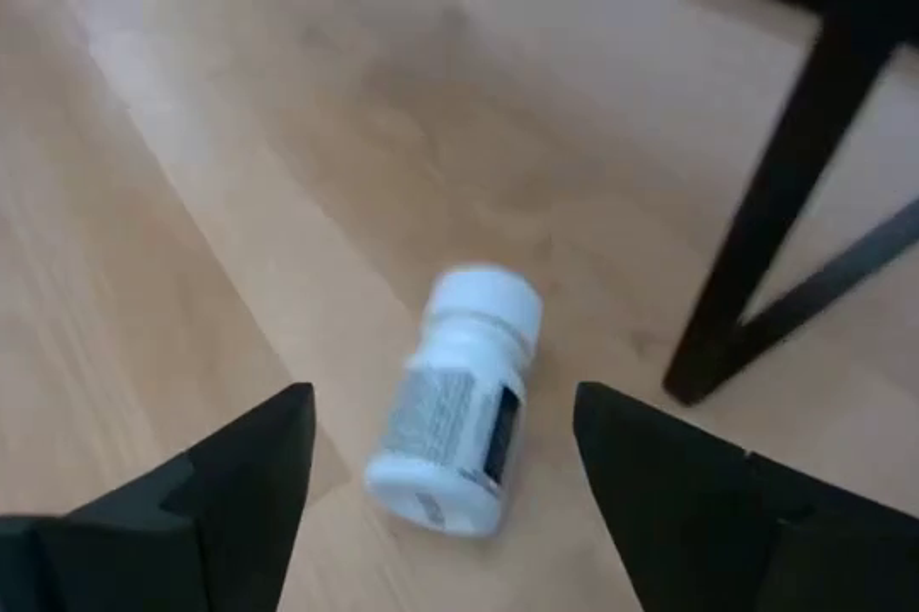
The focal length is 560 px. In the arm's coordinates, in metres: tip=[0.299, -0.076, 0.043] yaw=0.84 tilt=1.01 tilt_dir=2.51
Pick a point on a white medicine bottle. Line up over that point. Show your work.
White medicine bottle: pixel (460, 422)
Spot straight below the gripper: (453, 449)
Offset right in the image ≈ 0.002 m
Offset up in the image ≈ 0.007 m
Image right, in the arm's axes = (cos(yaw), sin(yaw)) = (cos(0.84), sin(0.84)) = (0.667, 0.745)
Image up, in the arm's axes = (-sin(yaw), cos(yaw)) = (-0.745, 0.667)
Move = offset right × image right + offset up × image up = 0.002 × (0.667, 0.745) + 0.007 × (-0.745, 0.667) = (-0.004, 0.006) m
New position = tip + move = (0.299, -0.076) + (-0.004, 0.006) = (0.295, -0.070) m
Distance to move = √((-0.004)² + 0.006²) = 0.007 m
Lined up before moving (within 0.02 m)? 0.007 < 0.02, so yes
